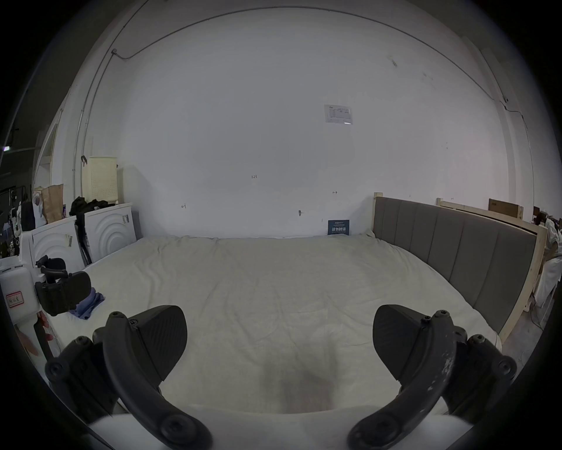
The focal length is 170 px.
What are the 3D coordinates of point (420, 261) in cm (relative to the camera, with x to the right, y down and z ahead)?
(63.5, 16.4, 57.3)

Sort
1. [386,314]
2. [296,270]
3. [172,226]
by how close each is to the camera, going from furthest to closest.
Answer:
[172,226] → [296,270] → [386,314]

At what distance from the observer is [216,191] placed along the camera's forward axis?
1.226 meters

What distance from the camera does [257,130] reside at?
1117 mm

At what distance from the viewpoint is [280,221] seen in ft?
4.141

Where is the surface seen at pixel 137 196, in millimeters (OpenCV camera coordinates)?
(-1449, -290, 1251)

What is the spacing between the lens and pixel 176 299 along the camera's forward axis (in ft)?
1.564

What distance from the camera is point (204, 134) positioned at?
1125mm

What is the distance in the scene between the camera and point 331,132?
1.104 metres

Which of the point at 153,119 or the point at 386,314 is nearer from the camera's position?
the point at 386,314

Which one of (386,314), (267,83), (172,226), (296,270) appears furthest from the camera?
(172,226)

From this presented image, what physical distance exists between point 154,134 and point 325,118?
1541 mm

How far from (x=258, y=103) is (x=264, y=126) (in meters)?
0.214

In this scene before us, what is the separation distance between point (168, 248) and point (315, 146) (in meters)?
1.267

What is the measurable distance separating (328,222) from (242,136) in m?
0.938

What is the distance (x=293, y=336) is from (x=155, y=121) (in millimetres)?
1924

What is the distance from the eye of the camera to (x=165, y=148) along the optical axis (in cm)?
114.8

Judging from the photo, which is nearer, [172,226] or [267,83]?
[267,83]

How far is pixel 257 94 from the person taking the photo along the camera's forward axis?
1042 millimetres

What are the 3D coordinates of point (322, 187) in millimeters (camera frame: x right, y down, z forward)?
(312, -283, 1200)

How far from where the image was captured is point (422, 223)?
596 millimetres

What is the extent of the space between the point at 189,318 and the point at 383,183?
1488 millimetres

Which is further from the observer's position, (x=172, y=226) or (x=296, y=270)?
(x=172, y=226)
